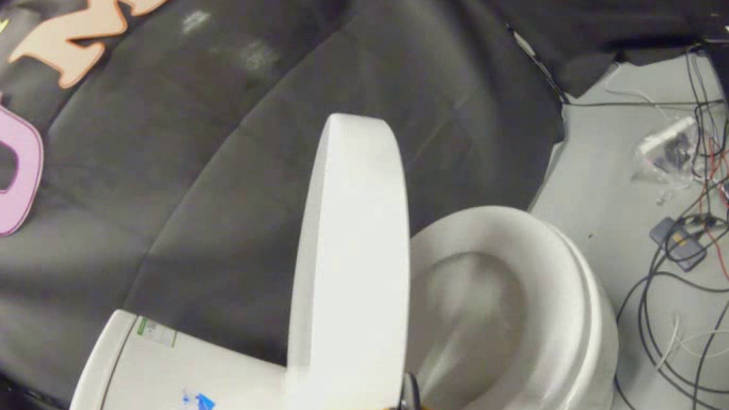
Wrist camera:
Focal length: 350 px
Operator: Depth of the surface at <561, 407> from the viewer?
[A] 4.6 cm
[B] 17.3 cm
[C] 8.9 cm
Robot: B
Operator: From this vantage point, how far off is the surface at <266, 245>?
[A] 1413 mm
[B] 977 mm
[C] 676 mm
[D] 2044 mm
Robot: C
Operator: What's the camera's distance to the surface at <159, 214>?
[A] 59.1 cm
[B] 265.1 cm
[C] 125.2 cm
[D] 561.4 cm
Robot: A
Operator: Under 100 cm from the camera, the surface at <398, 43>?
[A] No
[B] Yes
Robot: B
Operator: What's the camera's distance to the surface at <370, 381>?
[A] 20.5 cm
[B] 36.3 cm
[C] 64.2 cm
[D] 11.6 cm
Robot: D
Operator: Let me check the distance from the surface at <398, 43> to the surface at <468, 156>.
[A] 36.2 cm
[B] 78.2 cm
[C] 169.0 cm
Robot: A
